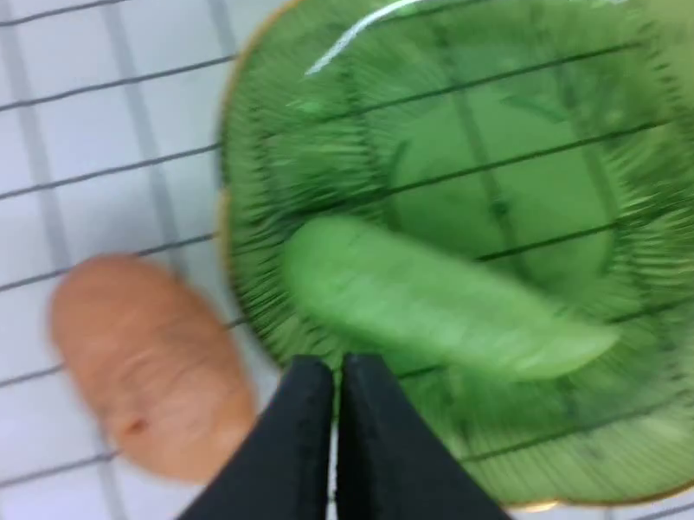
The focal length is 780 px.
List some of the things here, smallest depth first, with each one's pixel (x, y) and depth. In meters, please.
brown toy potato: [170, 385]; 0.265 m
green toy cucumber: [379, 287]; 0.289 m

